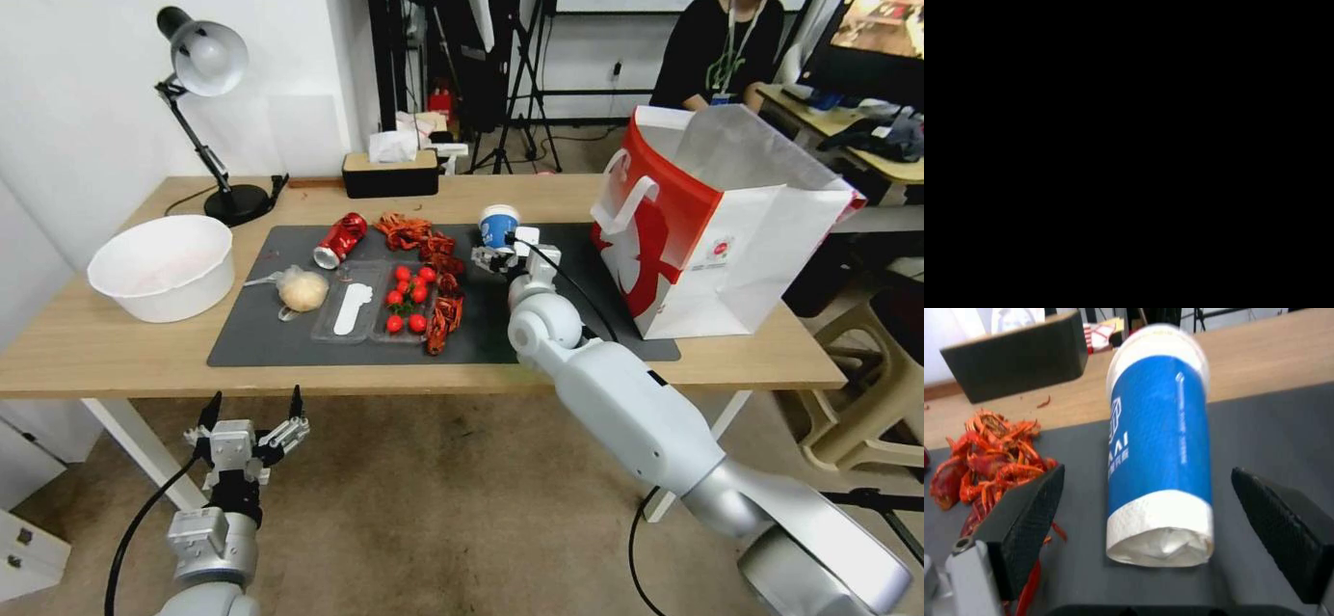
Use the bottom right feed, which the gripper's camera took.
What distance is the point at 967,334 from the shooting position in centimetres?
42.1

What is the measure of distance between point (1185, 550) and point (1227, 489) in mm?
72

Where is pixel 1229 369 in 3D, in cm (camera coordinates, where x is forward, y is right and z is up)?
(29.3, 14.2, 10.0)

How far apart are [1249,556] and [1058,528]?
14.1cm

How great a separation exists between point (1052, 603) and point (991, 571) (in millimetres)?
81

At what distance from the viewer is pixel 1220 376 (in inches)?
11.25

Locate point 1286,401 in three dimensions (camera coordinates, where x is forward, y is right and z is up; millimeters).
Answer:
(222, 170, 51)

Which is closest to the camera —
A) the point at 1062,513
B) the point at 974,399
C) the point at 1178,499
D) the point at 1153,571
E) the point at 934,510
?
the point at 1178,499

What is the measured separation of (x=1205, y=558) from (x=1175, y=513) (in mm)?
34

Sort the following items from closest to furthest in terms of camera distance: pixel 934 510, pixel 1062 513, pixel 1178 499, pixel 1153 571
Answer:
pixel 1178 499 → pixel 1153 571 → pixel 1062 513 → pixel 934 510

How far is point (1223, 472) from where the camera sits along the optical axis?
17.8cm

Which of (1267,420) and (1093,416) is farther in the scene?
(1093,416)

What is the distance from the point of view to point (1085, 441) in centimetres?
24.7

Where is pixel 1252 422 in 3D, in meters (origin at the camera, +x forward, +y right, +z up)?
(0.211, 0.126, 0.031)

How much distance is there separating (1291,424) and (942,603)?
0.260 meters

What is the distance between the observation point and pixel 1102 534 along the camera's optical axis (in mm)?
163

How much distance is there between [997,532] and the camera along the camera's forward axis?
73mm

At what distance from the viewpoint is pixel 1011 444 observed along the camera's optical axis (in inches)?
8.83

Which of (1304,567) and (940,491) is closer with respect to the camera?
(1304,567)

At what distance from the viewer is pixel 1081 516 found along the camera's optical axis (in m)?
0.178

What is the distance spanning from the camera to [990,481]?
187 mm

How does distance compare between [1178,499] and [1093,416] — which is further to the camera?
[1093,416]

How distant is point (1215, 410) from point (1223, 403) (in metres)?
0.013
